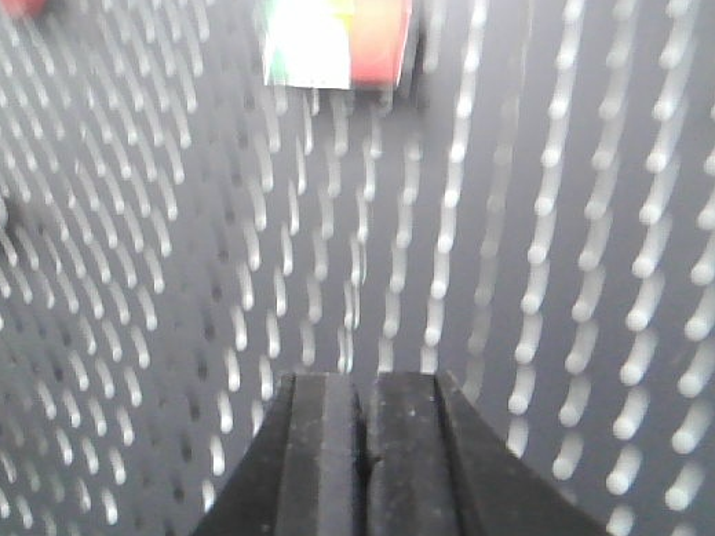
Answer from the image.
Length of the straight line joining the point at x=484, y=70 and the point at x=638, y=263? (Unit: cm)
I get 8.1 cm.
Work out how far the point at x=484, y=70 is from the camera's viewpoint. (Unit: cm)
It's about 22.8 cm away.
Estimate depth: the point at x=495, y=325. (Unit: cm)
It's roughly 22.0 cm from the lens.
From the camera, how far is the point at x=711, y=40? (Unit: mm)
Looks like 200 mm.
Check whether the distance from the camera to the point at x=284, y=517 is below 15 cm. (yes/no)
Yes.
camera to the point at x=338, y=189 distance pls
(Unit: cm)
Approximately 25.0 cm.
